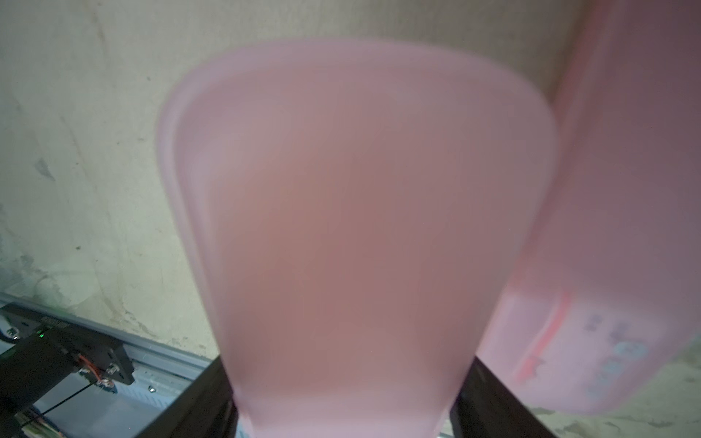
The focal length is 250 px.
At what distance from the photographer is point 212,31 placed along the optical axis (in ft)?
0.376

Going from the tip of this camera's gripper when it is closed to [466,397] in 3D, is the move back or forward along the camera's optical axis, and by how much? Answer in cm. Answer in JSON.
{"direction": "back", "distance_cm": 1.8}

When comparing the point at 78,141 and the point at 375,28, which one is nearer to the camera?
the point at 375,28

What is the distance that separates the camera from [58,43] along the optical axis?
0.462 ft

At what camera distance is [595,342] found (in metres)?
0.121

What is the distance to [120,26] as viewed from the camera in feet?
0.414

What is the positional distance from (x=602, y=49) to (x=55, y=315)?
52.8cm

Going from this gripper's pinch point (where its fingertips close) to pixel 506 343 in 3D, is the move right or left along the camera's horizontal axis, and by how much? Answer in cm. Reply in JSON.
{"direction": "right", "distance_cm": 8.5}

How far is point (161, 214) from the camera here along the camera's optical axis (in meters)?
0.178

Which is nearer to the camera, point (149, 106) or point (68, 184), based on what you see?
point (149, 106)

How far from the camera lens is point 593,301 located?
0.372 ft

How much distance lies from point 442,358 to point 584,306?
0.103 m

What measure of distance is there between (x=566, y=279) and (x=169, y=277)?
0.883 feet

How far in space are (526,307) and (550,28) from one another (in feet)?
0.364

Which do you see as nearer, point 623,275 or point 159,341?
point 623,275

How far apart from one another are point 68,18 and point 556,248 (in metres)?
0.268

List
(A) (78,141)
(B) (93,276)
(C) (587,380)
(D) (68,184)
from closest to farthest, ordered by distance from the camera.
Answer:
(C) (587,380)
(A) (78,141)
(D) (68,184)
(B) (93,276)

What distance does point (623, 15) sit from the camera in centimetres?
7.7

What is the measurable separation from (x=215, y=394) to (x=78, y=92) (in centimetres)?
19.2

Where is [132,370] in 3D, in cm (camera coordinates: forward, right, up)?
(30.3, -26.4, -17.7)

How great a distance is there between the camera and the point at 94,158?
17.3 cm

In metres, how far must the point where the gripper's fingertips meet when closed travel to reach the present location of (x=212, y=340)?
0.197

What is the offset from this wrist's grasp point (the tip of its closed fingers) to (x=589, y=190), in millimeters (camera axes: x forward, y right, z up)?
(2, 96, 60)

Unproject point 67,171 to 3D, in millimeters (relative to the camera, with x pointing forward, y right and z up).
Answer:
(186, -211, 32)

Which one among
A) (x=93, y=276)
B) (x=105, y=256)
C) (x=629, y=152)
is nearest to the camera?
(x=629, y=152)

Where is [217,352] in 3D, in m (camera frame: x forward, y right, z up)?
(0.239, -0.126, -0.122)

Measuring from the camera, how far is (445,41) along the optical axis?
94mm
